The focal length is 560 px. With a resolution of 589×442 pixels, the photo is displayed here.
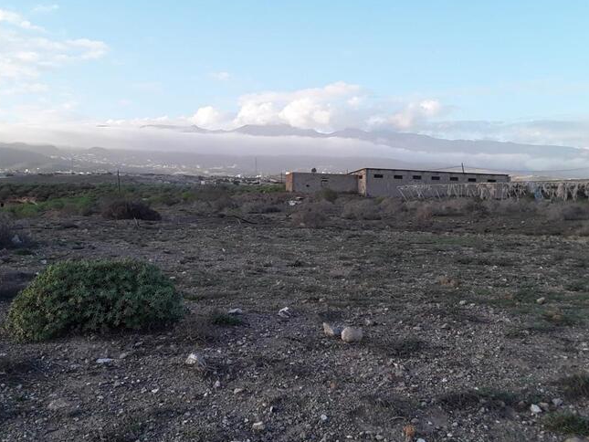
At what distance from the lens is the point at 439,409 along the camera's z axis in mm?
4646

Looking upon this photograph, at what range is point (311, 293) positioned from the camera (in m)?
9.31

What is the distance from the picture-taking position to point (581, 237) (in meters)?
21.9

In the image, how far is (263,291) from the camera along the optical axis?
9.32 metres

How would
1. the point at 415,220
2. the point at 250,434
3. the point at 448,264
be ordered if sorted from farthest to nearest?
1. the point at 415,220
2. the point at 448,264
3. the point at 250,434

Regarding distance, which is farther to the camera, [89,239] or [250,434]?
[89,239]

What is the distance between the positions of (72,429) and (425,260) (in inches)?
426

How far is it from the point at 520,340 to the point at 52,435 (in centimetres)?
528

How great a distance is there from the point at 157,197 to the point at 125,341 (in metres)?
38.4

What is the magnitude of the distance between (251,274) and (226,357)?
5.34m

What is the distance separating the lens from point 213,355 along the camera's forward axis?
19.0ft

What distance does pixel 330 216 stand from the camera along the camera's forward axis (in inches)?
1254

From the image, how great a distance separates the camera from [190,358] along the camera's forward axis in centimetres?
550

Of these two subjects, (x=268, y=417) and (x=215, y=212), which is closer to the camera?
(x=268, y=417)

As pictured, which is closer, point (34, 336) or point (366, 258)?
point (34, 336)

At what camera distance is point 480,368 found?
5711 millimetres

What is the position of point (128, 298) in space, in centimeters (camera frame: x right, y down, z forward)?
(-192, 89, 639)

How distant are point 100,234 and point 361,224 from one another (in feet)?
42.5

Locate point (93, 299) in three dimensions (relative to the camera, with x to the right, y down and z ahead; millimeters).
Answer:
(-2318, 912, 6355)

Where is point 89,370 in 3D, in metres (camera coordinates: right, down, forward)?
(-1.98, 1.44, 5.30)

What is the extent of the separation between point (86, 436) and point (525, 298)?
747 centimetres

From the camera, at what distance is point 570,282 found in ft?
36.3

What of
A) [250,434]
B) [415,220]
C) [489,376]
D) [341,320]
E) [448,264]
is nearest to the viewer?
[250,434]
